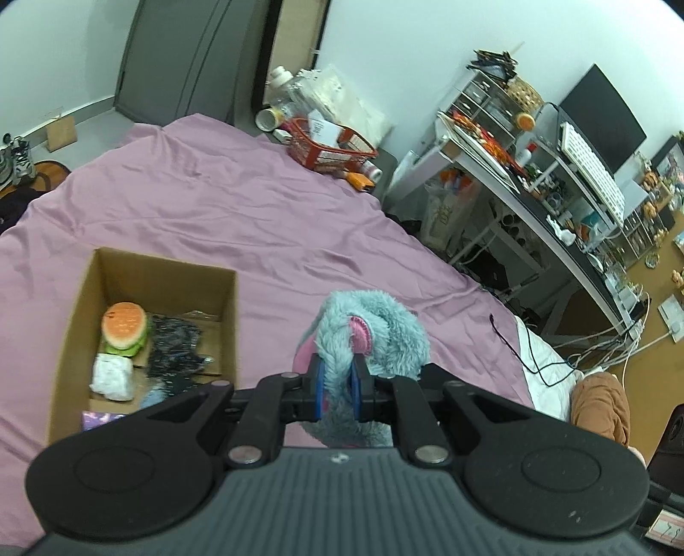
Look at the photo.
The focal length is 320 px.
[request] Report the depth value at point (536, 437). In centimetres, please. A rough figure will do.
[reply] 6
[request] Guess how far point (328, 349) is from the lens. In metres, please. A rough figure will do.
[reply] 0.14
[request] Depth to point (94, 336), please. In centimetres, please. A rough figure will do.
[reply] 25
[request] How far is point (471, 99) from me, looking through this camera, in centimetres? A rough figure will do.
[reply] 73
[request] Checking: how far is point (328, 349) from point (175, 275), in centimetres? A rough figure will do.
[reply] 21
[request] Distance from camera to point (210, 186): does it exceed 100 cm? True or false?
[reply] false
